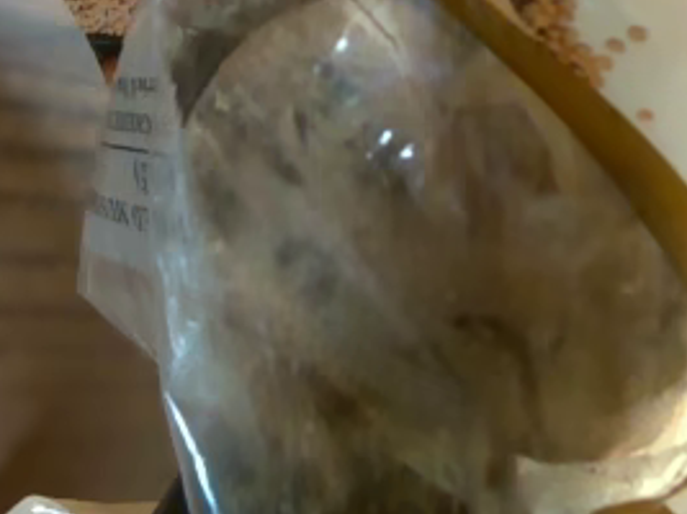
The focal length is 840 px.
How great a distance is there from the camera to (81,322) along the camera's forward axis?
0.160 metres

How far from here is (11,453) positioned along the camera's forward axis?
0.153 meters

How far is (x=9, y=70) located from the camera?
0.476 feet

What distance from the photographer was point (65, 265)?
15.6cm

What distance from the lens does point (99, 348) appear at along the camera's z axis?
162mm

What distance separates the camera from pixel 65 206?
0.155 m
